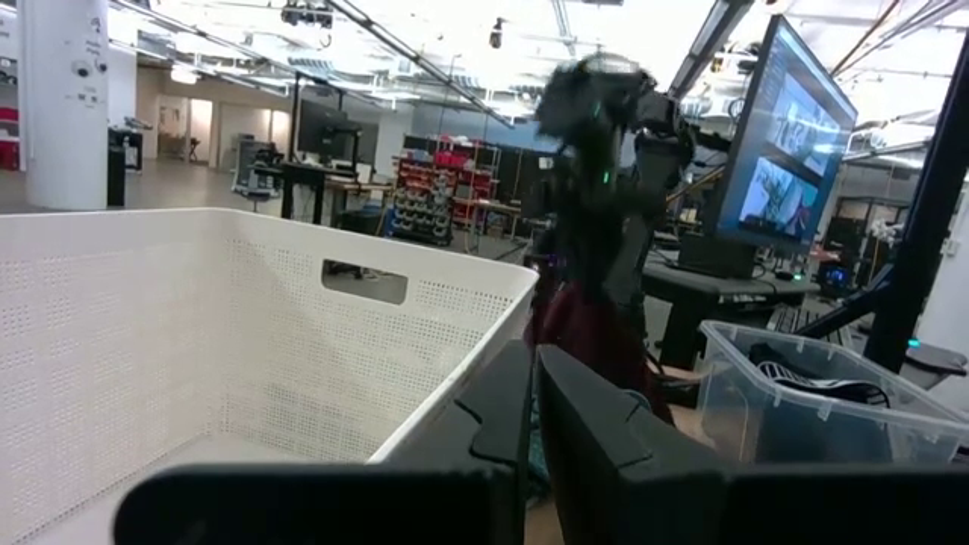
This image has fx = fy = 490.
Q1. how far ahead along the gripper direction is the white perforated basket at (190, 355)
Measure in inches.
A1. 10.2 inches

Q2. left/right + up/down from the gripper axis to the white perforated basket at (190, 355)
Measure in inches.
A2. Left: 10.2 inches, down: 5.6 inches

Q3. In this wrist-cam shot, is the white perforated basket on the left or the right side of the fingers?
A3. Left

